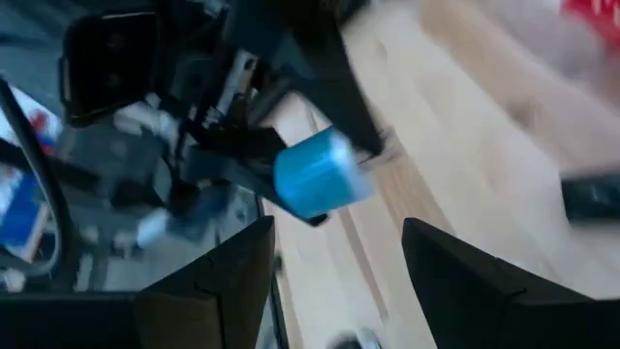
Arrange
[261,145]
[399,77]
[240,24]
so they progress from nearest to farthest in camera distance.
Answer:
[240,24], [261,145], [399,77]

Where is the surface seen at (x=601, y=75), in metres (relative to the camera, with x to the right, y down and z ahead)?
(0.202, -0.071, 0.218)

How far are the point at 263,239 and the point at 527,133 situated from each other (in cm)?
24.3

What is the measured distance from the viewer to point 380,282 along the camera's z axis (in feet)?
0.978

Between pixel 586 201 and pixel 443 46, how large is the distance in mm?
205

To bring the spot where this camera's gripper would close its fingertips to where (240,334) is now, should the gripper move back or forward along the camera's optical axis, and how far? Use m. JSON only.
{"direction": "back", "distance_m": 0.036}

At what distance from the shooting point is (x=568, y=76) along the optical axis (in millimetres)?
232

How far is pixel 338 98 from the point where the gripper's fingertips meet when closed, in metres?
0.054

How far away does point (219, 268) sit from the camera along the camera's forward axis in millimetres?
69

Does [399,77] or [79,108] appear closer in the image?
[79,108]

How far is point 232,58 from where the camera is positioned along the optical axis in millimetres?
151

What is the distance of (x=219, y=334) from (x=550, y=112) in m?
0.273

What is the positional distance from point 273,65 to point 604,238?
0.735 ft

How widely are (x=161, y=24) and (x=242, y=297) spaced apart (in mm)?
127

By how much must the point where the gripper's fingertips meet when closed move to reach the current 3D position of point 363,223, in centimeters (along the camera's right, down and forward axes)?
(4.5, 3.1, 22.2)

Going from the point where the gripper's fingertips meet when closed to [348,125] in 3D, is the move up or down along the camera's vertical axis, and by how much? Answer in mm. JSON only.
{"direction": "up", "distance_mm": 39}

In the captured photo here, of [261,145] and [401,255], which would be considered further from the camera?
[401,255]

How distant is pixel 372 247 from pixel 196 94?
22.6 cm

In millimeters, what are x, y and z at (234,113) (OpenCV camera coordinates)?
(-43, -36, 179)

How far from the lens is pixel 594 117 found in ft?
0.700

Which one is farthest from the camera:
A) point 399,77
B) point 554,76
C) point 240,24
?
point 399,77

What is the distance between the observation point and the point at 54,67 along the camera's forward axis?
112 mm

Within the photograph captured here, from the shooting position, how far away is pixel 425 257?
0.089 m

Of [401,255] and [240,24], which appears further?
[401,255]

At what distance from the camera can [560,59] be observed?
0.239 metres

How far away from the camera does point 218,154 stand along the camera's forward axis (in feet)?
0.547

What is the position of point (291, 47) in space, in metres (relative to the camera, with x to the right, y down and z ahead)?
(-0.008, -0.052, 0.126)
